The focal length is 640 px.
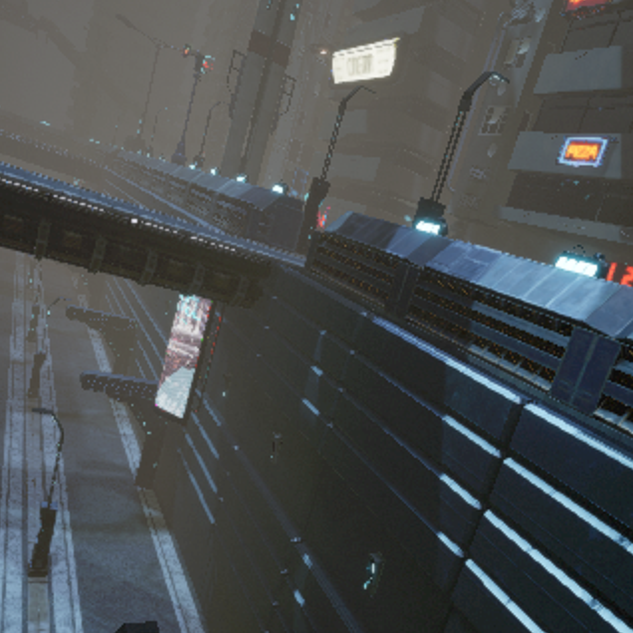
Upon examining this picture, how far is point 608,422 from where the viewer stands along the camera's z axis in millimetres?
8727

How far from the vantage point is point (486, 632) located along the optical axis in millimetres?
8899

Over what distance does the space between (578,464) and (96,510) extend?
2325cm

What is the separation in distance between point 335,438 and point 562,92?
17.9 meters

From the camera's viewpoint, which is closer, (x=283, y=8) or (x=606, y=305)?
(x=606, y=305)

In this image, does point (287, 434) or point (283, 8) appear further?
point (283, 8)

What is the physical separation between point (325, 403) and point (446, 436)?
17.1 feet

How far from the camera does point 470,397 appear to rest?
35.1 feet

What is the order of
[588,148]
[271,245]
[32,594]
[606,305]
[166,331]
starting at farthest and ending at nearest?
[166,331] > [271,245] > [588,148] > [32,594] > [606,305]

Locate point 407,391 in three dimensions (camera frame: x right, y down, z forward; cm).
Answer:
(184, 150, 1265)

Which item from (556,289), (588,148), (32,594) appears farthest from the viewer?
(588,148)

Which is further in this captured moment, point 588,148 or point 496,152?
point 496,152

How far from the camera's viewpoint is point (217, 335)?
2522 cm

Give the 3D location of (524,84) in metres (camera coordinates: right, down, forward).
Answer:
(9.64, -10.36, 30.12)

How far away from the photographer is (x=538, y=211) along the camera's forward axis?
25171mm

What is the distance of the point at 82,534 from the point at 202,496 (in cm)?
507

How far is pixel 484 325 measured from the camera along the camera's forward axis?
38.1ft

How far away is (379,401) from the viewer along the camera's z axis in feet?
44.3

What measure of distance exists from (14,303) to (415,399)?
51726mm

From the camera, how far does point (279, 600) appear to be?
1576 cm

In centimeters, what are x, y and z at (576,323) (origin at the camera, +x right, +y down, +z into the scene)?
(408, 8, 959)

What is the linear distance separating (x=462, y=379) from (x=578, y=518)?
3644 millimetres

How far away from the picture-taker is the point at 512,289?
11310mm
